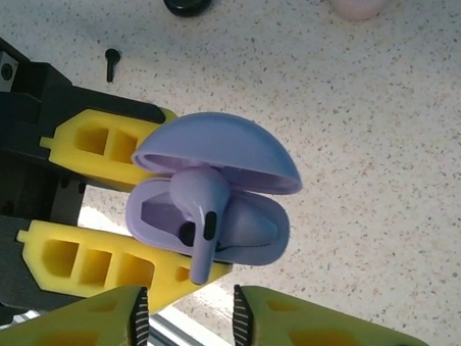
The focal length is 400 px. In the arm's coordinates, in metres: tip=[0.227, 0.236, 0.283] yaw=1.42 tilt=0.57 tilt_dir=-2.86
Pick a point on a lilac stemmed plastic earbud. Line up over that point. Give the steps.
Lilac stemmed plastic earbud: at (198, 198)
Going straight down, the gripper lands at: (202, 290)
Offset right in the picture ≈ -0.001 m
Offset up in the picture ≈ 0.024 m
Picture right, in the arm's axes = (cos(yaw), sin(yaw)) = (cos(1.42), sin(1.42)) = (0.150, 0.989)
Picture up, in the arm's axes = (-sin(yaw), cos(yaw)) = (-0.989, 0.150)
Move = offset right × picture right + offset up × picture up = -0.001 × (0.150, 0.989) + 0.024 × (-0.989, 0.150) = (-0.024, 0.003) m
Goal = tip + move = (0.227, 0.236) + (-0.024, 0.003) = (0.203, 0.239) m
Length of the move = √((-0.024)² + 0.003²) = 0.024 m
Lined up before moving (within 0.02 m)? 0.024 ≥ 0.02, so no
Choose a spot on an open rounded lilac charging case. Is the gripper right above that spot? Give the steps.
Open rounded lilac charging case: at (249, 223)
Going straight down, the gripper lands at: (202, 290)
Offset right in the picture ≈ 0.012 m
Offset up in the picture ≈ 0.017 m
Picture right, in the arm's axes = (cos(yaw), sin(yaw)) = (cos(1.42), sin(1.42)) = (0.150, 0.989)
Picture up, in the arm's axes = (-sin(yaw), cos(yaw)) = (-0.989, 0.150)
Move = offset right × picture right + offset up × picture up = 0.012 × (0.150, 0.989) + 0.017 × (-0.989, 0.150) = (-0.015, 0.014) m
Goal = tip + move = (0.227, 0.236) + (-0.015, 0.014) = (0.212, 0.250) m
Length of the move = √((-0.015)² + 0.014²) = 0.021 m
Lined up (within 0.02 m)? 0.021 ≥ 0.02, so no
